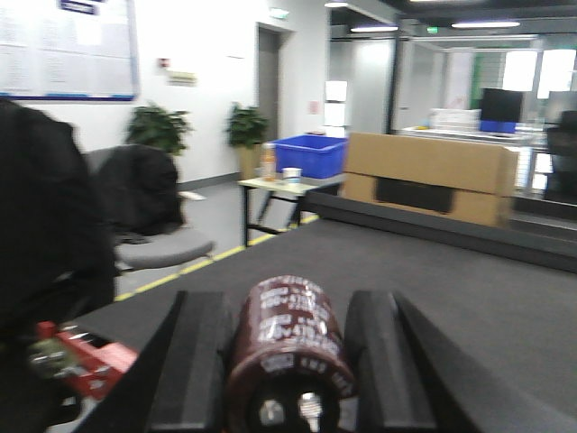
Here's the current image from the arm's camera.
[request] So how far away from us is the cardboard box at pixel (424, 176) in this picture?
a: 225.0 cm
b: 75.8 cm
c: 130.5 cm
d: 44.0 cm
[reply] c: 130.5 cm
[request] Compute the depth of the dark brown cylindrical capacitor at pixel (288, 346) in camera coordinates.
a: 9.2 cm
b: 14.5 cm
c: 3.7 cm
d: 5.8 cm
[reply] a: 9.2 cm
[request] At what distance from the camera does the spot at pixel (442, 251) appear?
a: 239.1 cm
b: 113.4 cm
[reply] b: 113.4 cm
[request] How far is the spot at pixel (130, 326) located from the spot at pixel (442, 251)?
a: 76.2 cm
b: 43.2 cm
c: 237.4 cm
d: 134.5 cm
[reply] a: 76.2 cm
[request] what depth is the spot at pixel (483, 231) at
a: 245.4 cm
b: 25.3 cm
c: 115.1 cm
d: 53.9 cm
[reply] c: 115.1 cm
